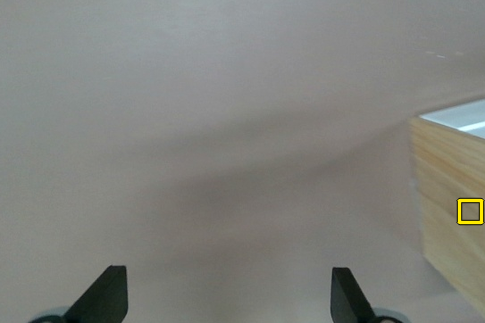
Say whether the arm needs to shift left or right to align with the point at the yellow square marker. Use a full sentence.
Aligning the TCP with the point at the yellow square marker requires a shift to the right.
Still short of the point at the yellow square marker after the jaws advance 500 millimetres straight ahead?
nope
